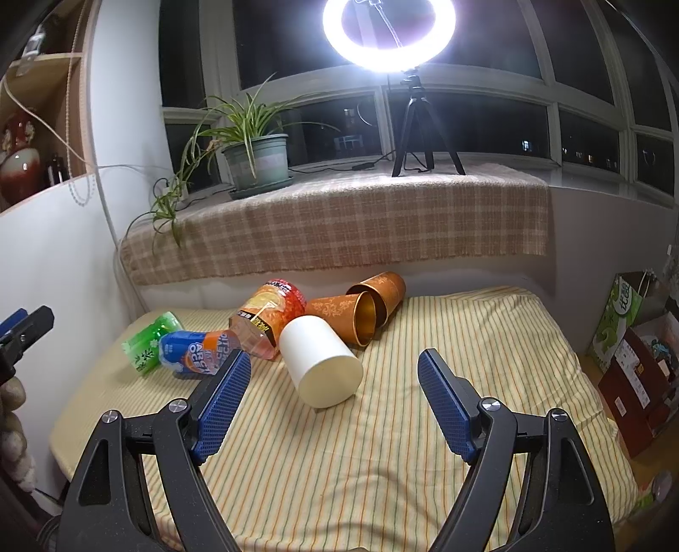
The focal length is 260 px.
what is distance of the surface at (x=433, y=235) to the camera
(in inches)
15.5 inches.
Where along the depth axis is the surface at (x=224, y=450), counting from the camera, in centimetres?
22.6 centimetres.
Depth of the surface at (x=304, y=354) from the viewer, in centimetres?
25.9 centimetres.
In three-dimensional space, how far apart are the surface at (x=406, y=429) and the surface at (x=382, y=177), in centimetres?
39.2 centimetres.
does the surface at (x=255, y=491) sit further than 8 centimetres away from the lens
Yes.
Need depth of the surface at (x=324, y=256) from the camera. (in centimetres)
43.8 centimetres.
